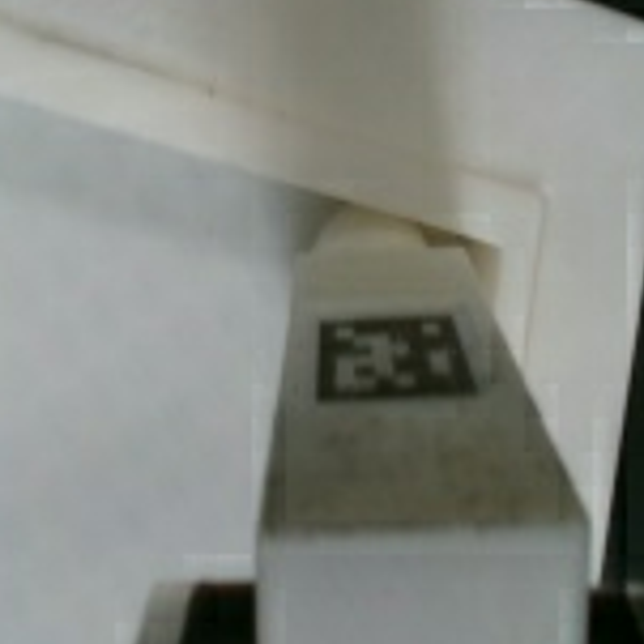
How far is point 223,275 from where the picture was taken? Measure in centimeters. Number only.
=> 14.8
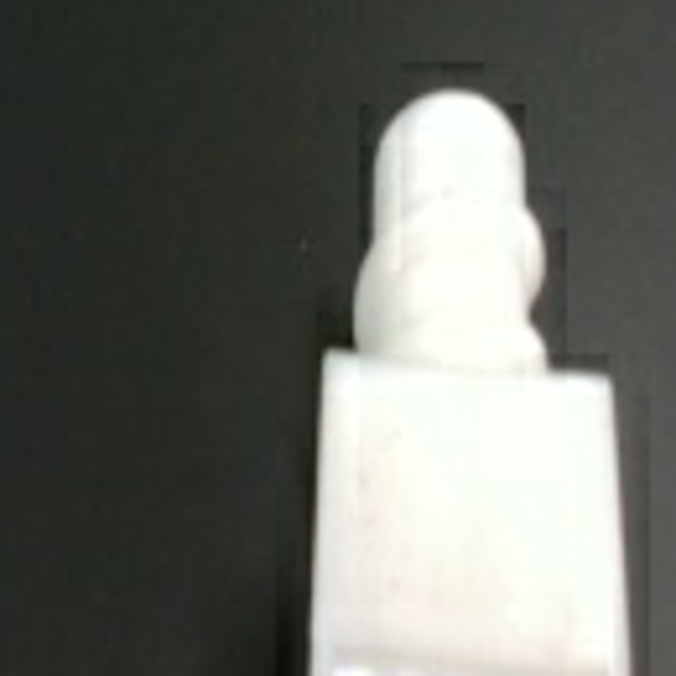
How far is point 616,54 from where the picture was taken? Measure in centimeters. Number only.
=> 14.0
